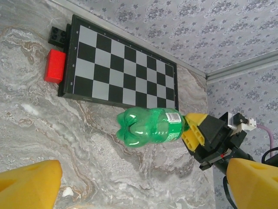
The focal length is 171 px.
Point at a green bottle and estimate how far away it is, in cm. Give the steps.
Location: (152, 128)
Edges: (150, 108), (150, 143)
Span in pixels = 143 - 108 = 35 px
Physical span ≈ 5.4 cm
Depth = focal length * physical span / span in pixels = 171 * 5.4 / 35 = 26.4 cm
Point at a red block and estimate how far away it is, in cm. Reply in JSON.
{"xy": [54, 65], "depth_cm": 33.6}
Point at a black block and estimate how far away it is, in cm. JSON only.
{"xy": [57, 35], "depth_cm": 36.3}
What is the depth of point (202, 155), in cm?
32.9
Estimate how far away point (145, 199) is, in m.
0.458
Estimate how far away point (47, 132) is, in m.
0.335
